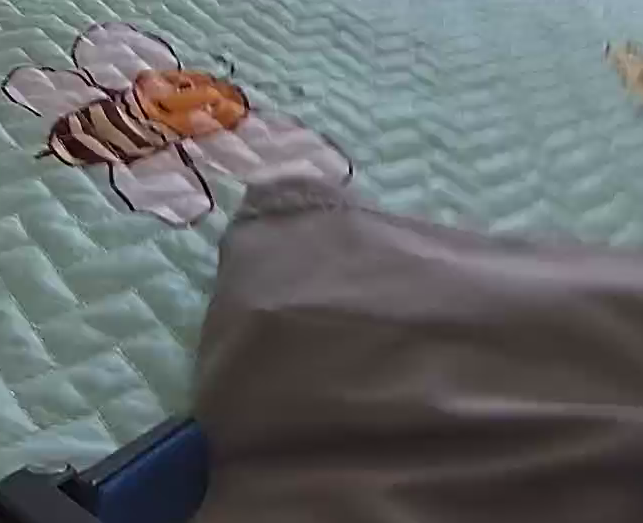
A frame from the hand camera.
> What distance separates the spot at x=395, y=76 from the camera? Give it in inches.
13.7
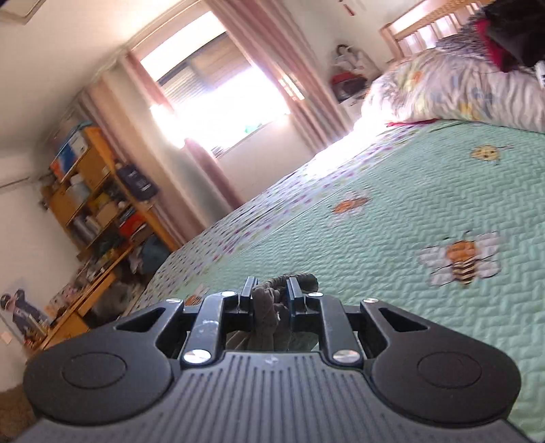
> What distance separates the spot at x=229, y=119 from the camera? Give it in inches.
106.4
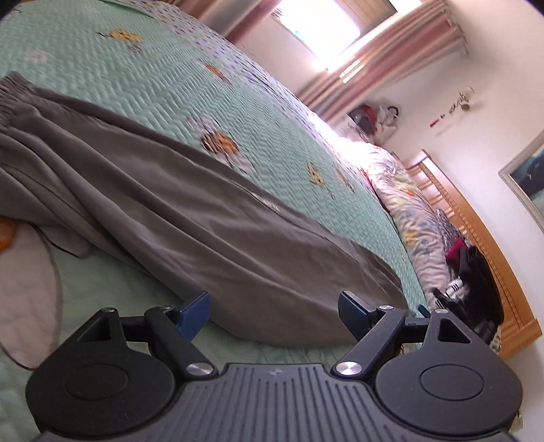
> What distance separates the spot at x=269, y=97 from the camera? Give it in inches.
34.4
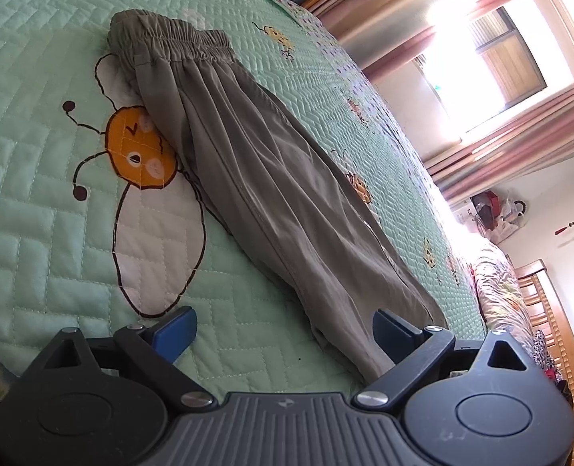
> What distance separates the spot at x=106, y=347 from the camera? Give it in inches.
3.1
